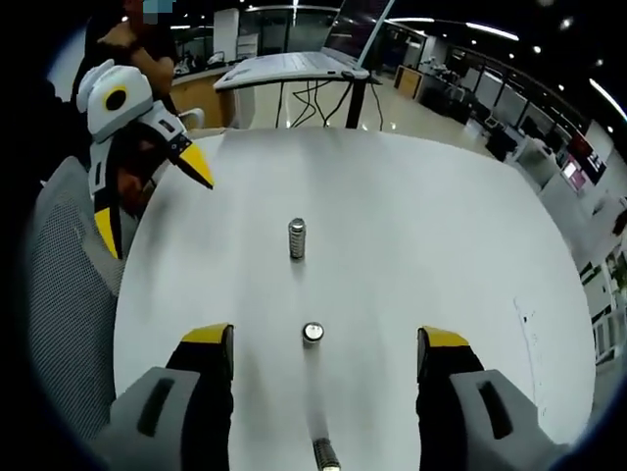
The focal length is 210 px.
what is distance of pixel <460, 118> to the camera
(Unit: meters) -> around 3.422 meters
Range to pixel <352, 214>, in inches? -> around 10.8 inches
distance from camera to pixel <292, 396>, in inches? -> around 5.7 inches
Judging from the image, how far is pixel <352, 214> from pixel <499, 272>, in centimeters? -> around 26.6 centimeters
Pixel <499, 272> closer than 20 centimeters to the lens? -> no
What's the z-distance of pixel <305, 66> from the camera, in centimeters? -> around 28.5 centimeters
